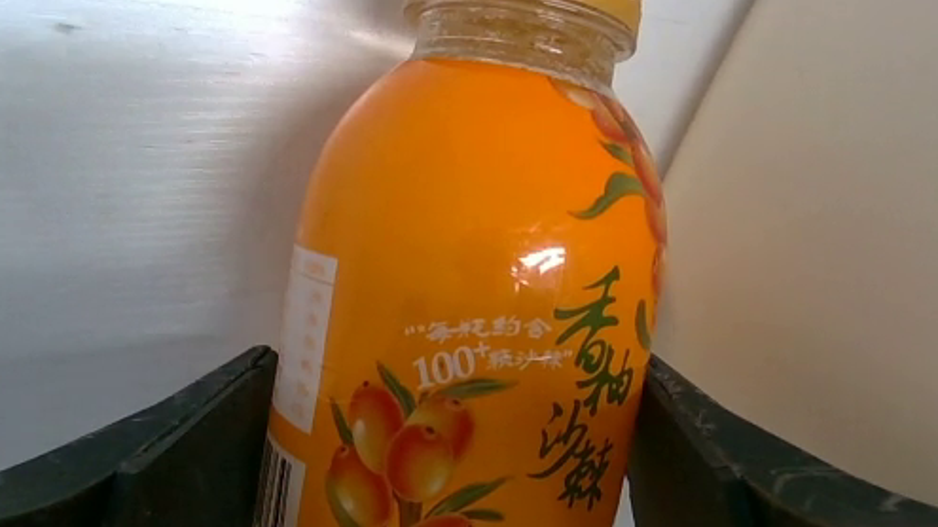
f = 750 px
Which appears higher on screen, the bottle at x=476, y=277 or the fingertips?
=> the bottle at x=476, y=277
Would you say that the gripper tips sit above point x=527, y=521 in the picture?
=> yes
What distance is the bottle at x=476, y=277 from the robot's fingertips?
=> 5.3 centimetres
